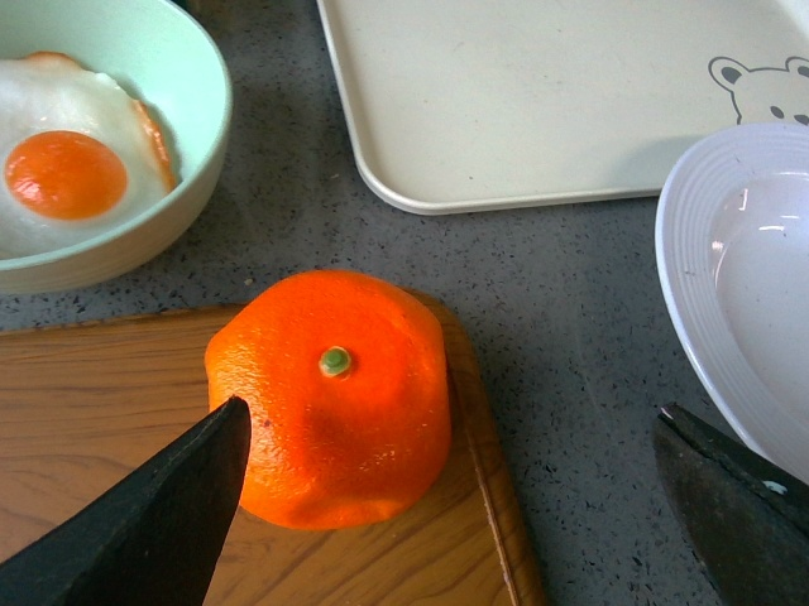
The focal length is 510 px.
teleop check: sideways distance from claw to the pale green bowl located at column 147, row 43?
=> 11.2 centimeters to the left.
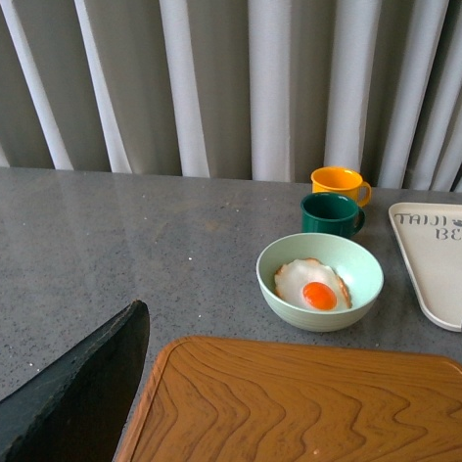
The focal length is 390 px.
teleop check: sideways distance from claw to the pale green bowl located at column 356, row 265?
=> 9.2 centimeters to the right.
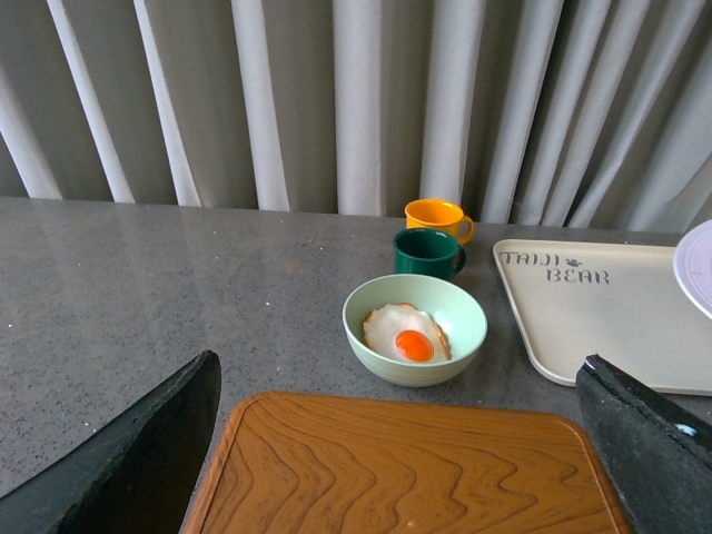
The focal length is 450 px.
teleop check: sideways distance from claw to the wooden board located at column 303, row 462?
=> 4.7 centimeters to the left.
